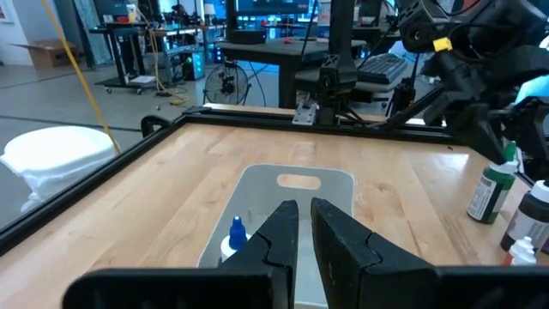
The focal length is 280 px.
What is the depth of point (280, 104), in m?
1.135
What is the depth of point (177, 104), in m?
3.566
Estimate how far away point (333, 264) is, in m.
0.080
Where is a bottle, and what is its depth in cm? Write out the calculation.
Pixel: (494, 185)
Edge pixels: (477, 221), (514, 142)
Size in pixels = √((514 − 477)² + (221 − 142)²) = 87 px
Actual size ≈ 11.6 cm
Distance = focal length × actual size / size in pixels = 280 × 11.6 / 87 = 37.3 cm
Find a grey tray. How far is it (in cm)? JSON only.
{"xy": [260, 194], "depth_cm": 37.8}
